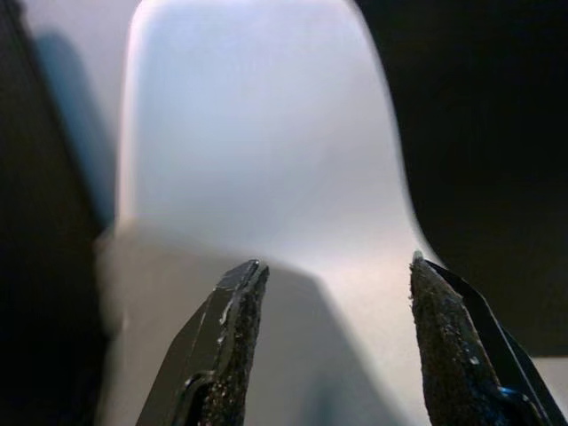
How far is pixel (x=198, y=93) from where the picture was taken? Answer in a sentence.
It's roughly 401 mm from the lens.

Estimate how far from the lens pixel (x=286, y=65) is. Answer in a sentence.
Its depth is about 417 mm.

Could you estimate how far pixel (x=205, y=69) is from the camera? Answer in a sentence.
The depth is 397 mm.

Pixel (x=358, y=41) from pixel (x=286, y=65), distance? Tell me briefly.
Roughly 88 mm in a straight line.

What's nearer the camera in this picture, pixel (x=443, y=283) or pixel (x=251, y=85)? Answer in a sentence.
Pixel (x=443, y=283) is nearer.

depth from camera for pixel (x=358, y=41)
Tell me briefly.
Maybe 420 mm.

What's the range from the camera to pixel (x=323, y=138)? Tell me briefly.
Estimated at 455 mm.

